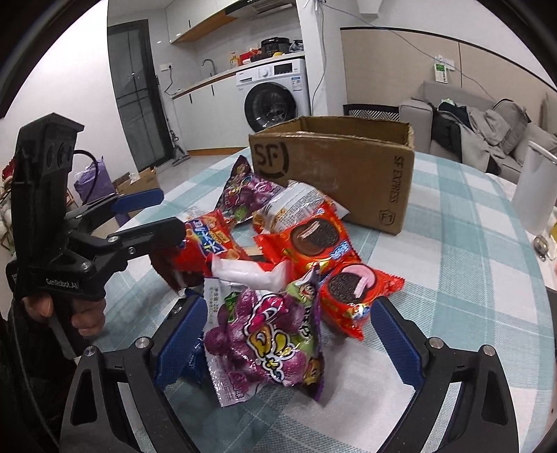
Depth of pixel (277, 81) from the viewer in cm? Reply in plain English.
I'd estimate 126 cm.
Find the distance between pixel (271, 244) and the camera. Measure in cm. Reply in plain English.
I'd estimate 18 cm.
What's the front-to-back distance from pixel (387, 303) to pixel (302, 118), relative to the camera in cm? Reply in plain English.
The gap is 24 cm.
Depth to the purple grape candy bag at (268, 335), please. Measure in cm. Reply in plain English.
Roughly 11 cm.
